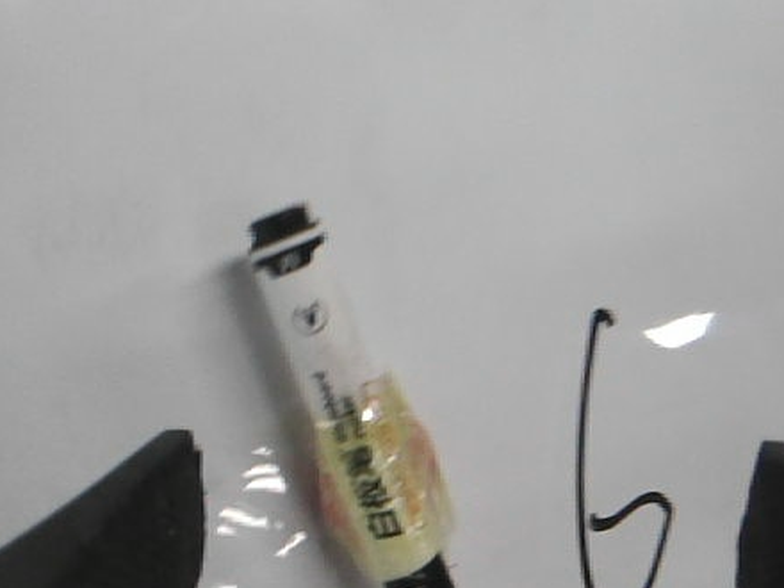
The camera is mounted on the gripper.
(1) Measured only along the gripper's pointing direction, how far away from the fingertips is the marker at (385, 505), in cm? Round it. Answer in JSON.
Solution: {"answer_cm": 6}
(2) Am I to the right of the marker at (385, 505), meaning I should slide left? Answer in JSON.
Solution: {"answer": true}
